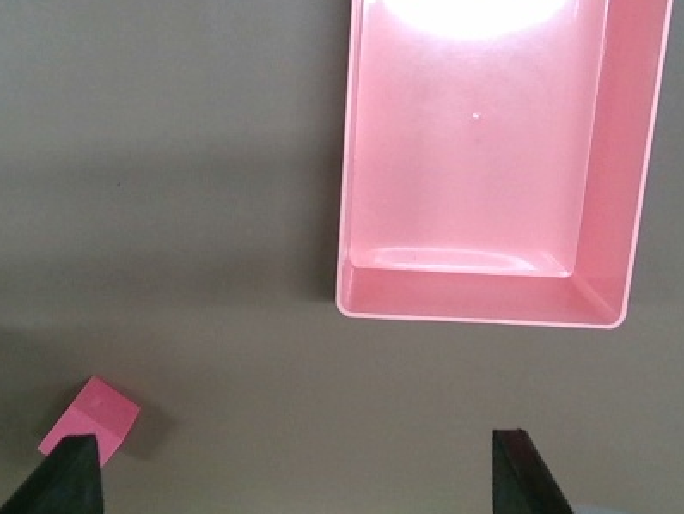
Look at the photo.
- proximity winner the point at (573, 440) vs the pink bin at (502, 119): The pink bin at (502, 119)
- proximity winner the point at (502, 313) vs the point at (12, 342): The point at (502, 313)
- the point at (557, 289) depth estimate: 0.623 m
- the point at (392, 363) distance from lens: 0.679 m
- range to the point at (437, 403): 0.691 m
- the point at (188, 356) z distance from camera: 0.677 m
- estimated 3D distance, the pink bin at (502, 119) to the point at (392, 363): 0.263 m
